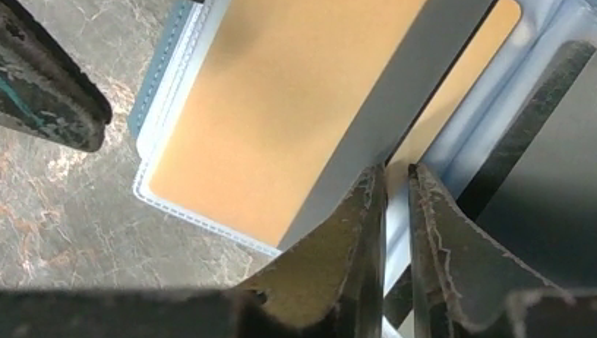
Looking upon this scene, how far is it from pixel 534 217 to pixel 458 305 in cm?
6.9

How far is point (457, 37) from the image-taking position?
0.127 m

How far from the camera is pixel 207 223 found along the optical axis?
0.167 metres

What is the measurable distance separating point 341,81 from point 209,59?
2.9 cm

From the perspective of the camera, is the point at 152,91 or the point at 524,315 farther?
the point at 152,91

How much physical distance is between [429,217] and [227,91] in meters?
0.059

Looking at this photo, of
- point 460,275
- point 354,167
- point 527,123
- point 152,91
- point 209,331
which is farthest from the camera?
point 152,91

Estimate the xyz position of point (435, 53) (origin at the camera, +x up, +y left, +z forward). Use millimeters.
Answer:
(24, -29, 130)

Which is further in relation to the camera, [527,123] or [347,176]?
[347,176]

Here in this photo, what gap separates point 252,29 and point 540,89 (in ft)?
0.203

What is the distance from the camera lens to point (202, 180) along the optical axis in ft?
0.523

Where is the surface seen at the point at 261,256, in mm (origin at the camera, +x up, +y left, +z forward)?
(-25, 10, 189)

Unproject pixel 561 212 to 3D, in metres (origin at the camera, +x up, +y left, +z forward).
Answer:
(-0.009, -0.055, 0.127)

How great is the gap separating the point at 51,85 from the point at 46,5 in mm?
112

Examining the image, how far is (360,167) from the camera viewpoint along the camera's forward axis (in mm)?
149

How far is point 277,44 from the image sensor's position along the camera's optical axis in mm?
137

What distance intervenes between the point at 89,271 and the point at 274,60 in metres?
0.126

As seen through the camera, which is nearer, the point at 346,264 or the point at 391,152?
the point at 346,264

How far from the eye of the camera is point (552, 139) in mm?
124

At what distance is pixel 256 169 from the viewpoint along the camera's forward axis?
15.5 cm

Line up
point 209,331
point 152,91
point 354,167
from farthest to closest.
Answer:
point 152,91 → point 354,167 → point 209,331

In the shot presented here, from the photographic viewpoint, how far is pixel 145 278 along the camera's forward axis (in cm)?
21.8

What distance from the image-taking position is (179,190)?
16.2 centimetres
